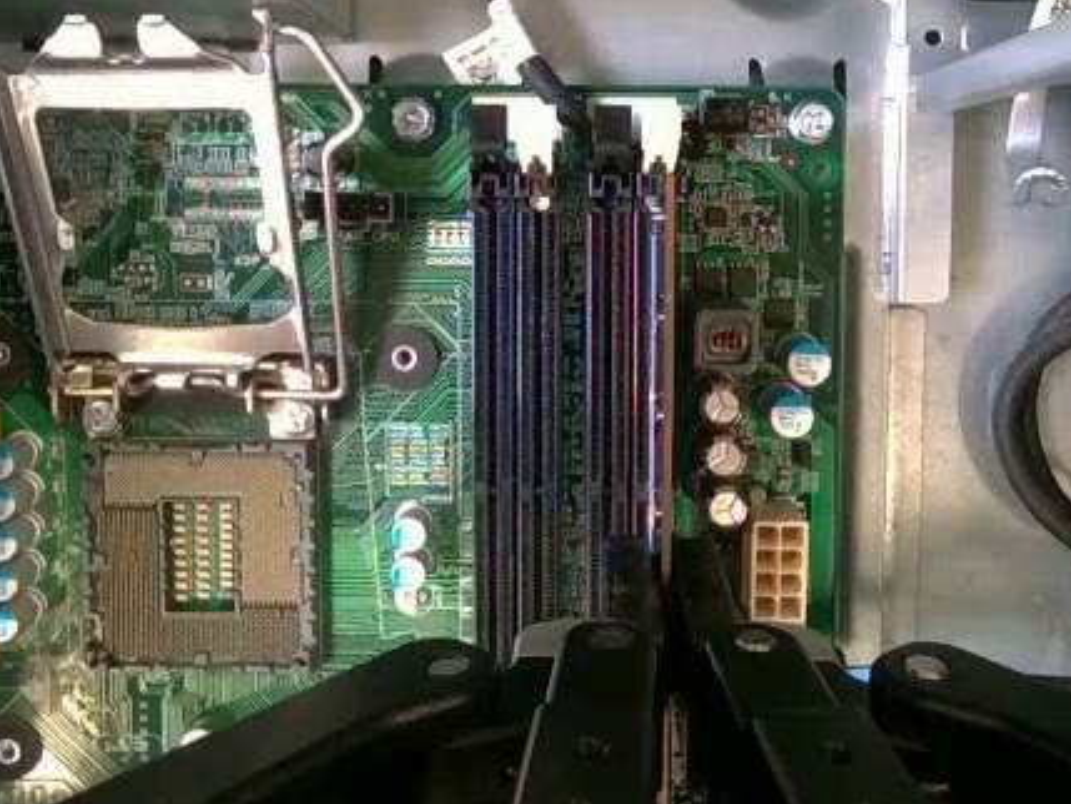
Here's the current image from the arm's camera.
If this photo were flipped horizontally, which side would the empty processor socket be on, right or left? Answer: right
Which way should the empty processor socket slide to reach the nearer side edge of the photo, right or left? Answer: left
